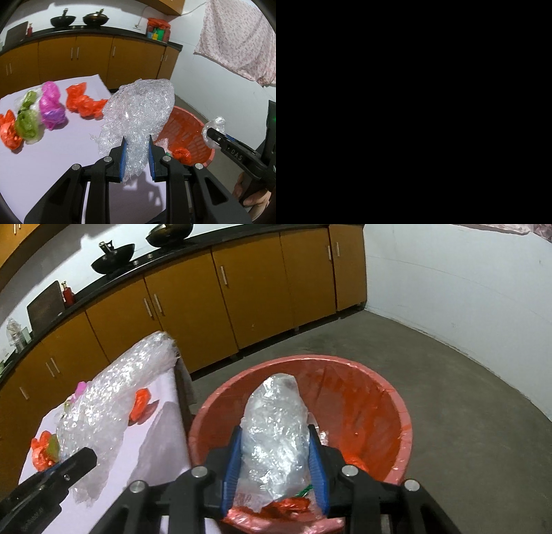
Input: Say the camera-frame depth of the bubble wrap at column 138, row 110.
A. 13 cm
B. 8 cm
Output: A
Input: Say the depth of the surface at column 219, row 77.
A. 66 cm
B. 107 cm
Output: B
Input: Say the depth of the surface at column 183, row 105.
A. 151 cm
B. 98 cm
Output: A
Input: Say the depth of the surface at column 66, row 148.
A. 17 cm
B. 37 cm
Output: A
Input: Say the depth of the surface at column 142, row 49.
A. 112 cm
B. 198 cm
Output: A
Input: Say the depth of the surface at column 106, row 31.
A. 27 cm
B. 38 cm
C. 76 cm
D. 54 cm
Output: C
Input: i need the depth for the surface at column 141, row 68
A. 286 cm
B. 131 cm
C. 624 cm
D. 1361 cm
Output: B
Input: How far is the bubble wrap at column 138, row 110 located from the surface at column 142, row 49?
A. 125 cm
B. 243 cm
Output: A
